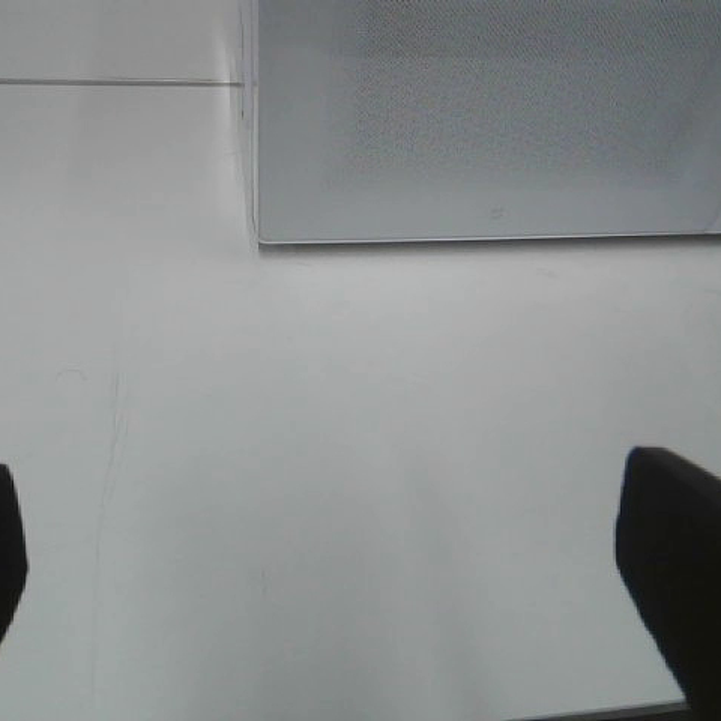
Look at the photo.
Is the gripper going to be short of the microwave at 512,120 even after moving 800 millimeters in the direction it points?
No
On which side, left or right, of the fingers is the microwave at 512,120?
Right
